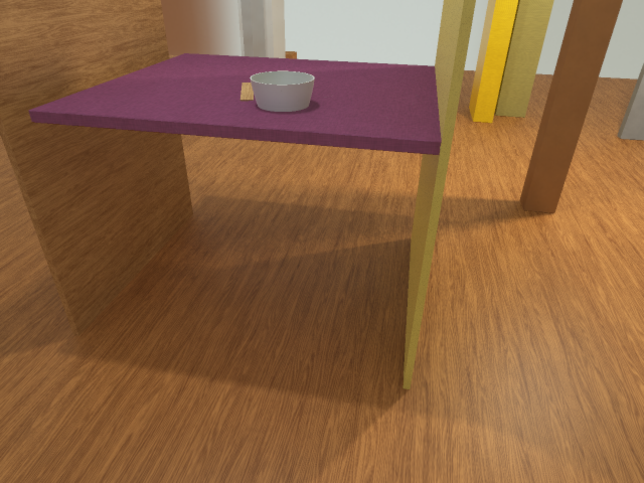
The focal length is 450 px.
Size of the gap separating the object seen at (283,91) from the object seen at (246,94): 2.0 centimetres
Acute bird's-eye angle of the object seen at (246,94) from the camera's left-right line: 83°
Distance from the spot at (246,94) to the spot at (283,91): 20.5 centimetres
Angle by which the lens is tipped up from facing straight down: 58°
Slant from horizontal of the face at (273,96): 78°
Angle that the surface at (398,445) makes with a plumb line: 90°
